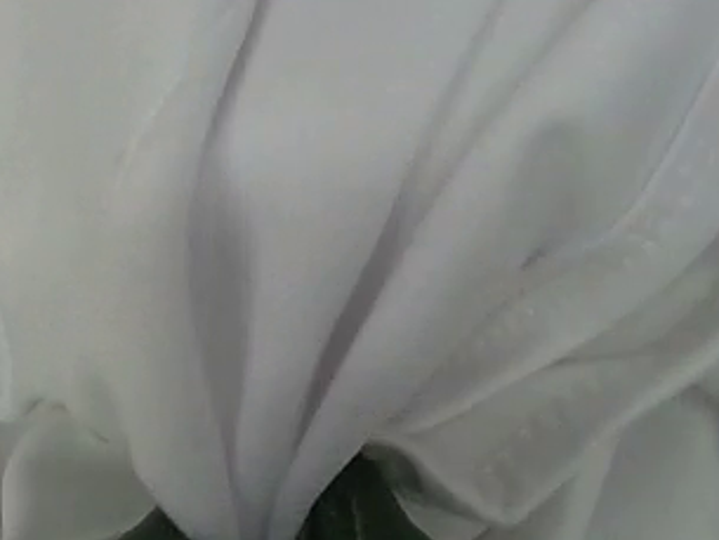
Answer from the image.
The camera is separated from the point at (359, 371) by 12.4 cm.
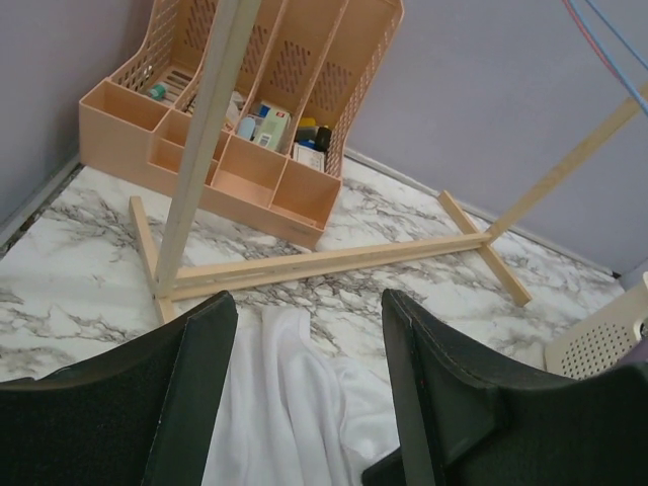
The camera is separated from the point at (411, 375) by 10.1 cm.
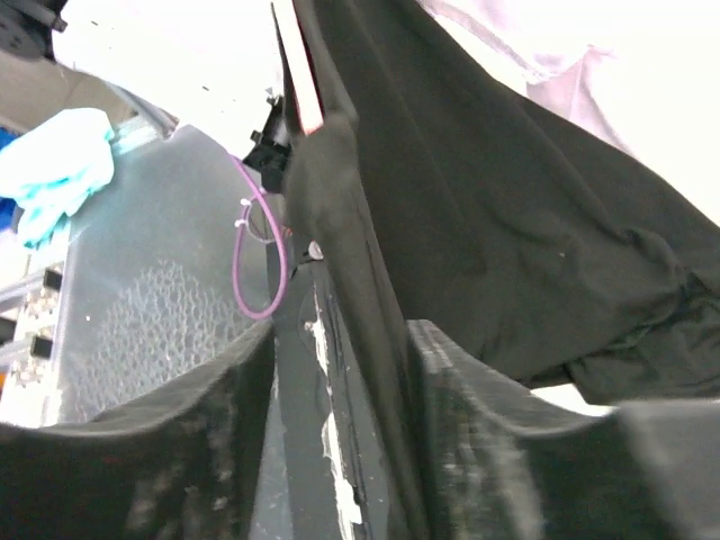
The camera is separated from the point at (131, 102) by 71.6 cm.
